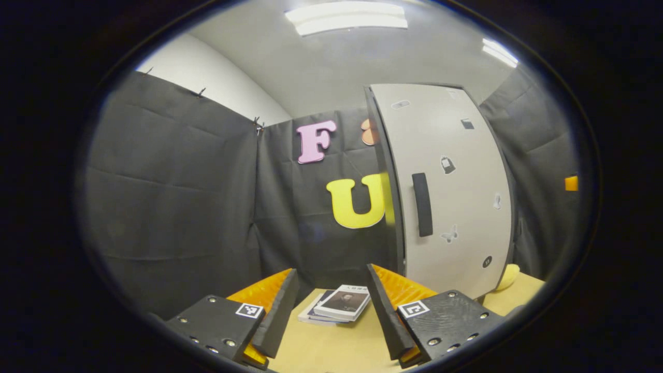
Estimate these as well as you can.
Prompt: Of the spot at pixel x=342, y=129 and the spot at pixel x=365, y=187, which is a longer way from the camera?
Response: The spot at pixel x=342, y=129 is further.

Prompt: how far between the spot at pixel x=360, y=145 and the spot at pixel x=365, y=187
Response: Around 8.3 centimeters.

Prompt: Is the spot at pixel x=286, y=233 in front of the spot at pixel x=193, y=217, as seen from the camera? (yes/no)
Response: No.

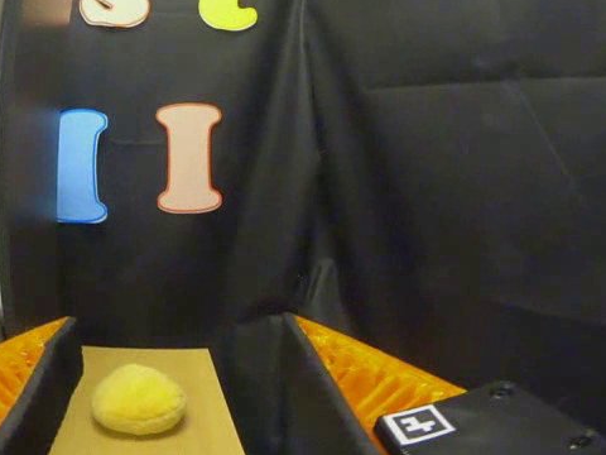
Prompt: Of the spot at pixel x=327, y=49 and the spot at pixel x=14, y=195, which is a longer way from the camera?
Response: The spot at pixel x=327, y=49 is further.

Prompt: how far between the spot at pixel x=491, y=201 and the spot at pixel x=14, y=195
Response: Around 70.2 centimeters.

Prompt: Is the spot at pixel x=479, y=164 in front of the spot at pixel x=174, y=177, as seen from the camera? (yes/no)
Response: Yes.

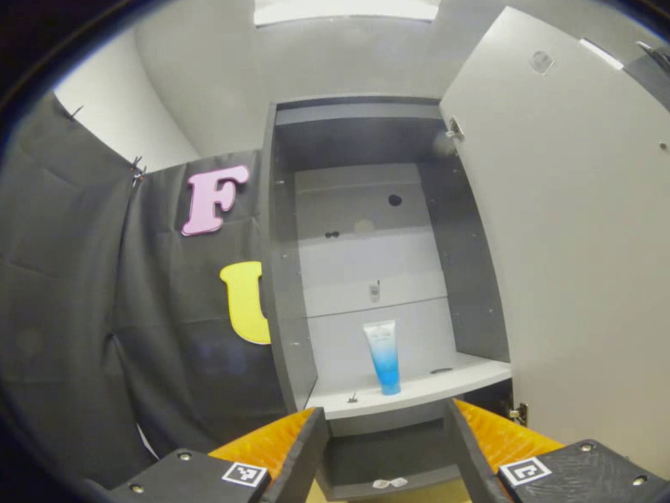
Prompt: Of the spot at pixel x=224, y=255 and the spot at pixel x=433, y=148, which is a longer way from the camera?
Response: The spot at pixel x=224, y=255 is further.

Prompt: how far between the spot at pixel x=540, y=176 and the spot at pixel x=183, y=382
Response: Around 123.8 centimeters.

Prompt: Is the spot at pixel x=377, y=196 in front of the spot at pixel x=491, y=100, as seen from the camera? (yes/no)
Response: No.

